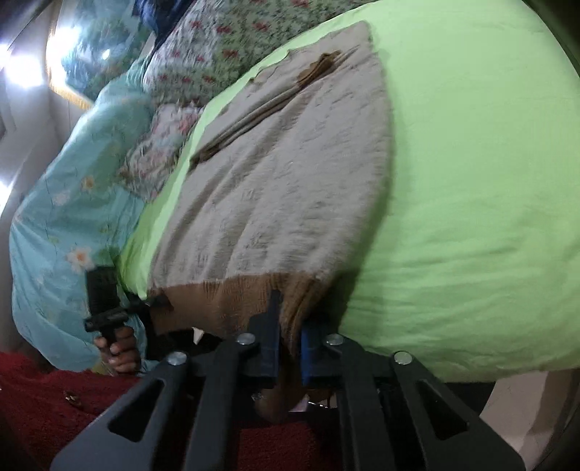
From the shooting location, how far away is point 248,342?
75 millimetres

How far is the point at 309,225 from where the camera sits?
0.453ft

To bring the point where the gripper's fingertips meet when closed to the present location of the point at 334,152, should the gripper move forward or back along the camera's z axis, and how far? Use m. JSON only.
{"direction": "forward", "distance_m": 0.028}

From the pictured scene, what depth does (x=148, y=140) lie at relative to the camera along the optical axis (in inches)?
26.92

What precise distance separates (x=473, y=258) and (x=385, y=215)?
0.052 m

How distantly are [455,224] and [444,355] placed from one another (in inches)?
2.24

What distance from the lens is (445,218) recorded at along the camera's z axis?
8.3cm

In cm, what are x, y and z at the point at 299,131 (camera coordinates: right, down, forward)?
(1.4, -11.4, 21.6)

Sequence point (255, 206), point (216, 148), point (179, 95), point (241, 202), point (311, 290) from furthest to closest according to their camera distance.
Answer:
point (179, 95) → point (216, 148) → point (241, 202) → point (255, 206) → point (311, 290)

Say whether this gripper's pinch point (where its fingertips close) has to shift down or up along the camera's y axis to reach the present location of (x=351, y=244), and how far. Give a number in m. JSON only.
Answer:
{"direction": "up", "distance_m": 0.034}

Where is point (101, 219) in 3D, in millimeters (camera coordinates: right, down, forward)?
(-651, -69, 579)

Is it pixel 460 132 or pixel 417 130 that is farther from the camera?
pixel 417 130

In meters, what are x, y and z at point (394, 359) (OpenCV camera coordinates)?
(0.038, 0.042, 0.064)

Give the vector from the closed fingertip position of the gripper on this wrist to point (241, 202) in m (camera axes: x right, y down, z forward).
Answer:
(-0.048, -0.075, 0.097)

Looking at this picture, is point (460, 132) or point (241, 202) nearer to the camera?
point (460, 132)

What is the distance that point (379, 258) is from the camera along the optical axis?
101 mm

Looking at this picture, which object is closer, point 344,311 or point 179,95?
point 344,311

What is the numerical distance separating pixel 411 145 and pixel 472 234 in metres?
0.066

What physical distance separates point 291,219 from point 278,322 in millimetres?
78

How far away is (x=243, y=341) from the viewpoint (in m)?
0.076

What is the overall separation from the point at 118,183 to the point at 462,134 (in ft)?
3.105

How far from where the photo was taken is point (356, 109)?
157 millimetres

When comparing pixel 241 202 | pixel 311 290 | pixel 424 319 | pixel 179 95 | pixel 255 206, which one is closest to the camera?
pixel 424 319

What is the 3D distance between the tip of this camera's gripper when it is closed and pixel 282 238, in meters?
0.040

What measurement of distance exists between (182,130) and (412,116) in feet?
2.694

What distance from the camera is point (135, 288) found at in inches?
19.18

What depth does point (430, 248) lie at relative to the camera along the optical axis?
0.084 metres
